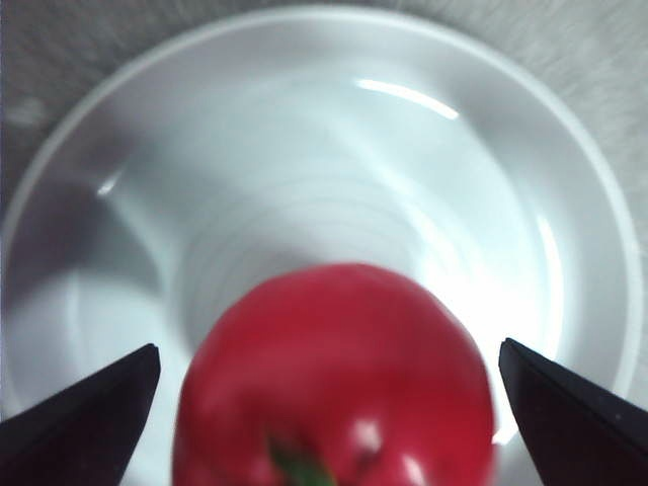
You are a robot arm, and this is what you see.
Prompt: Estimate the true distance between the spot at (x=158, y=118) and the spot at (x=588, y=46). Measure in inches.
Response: roughly 5.0 inches

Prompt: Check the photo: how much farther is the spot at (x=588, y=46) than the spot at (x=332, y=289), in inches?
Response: roughly 1.2 inches

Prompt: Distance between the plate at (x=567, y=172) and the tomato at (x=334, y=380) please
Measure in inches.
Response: roughly 3.6 inches

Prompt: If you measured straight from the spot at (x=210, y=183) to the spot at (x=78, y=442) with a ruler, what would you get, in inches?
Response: roughly 3.0 inches

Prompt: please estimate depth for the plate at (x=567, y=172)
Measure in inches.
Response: roughly 5.2 inches

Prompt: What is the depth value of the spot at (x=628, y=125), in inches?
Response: roughly 5.6 inches

